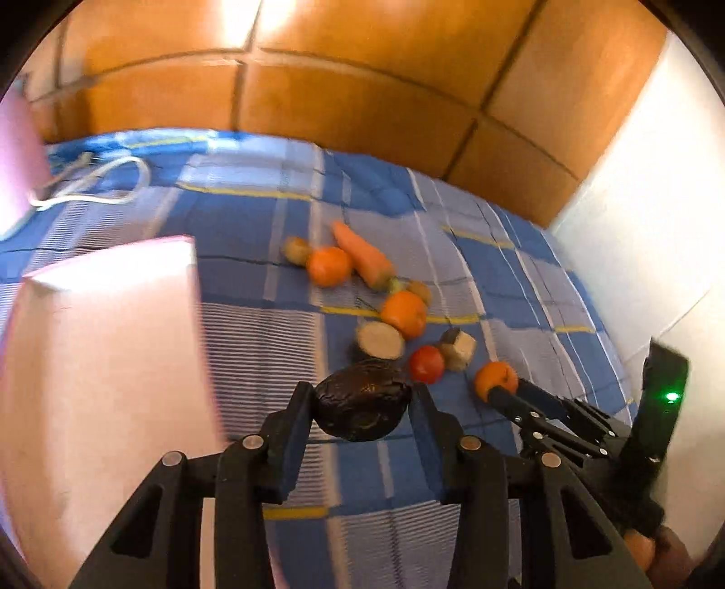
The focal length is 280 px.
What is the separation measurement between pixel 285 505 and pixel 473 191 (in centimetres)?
59.5

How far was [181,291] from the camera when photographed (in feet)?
0.61

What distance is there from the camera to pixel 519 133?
38.6 centimetres

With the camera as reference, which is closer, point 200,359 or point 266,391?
point 200,359

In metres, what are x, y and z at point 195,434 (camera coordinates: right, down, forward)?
(-0.101, 0.073, 0.138)

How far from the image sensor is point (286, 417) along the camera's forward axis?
8.8cm

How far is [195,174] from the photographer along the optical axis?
270 millimetres

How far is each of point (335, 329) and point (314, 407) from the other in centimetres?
11.5

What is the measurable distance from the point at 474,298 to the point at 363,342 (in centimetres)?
15.3

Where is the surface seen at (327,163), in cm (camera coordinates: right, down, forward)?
(-4.4, -20.7, 33.8)

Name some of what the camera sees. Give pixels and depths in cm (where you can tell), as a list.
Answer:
- blue checked cloth [254, 218]: 26.5 cm
- dark avocado [363, 406]: 10.8 cm
- pink tray [104, 354]
- white wall [657, 227]

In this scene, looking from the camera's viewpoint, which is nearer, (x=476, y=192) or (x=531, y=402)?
(x=531, y=402)

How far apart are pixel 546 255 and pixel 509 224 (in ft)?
0.34

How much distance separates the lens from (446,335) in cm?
22.5

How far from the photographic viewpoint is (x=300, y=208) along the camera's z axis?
294 mm

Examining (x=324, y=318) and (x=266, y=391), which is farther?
(x=324, y=318)

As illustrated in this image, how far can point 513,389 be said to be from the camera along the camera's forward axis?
0.683ft

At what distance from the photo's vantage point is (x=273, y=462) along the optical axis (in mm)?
68
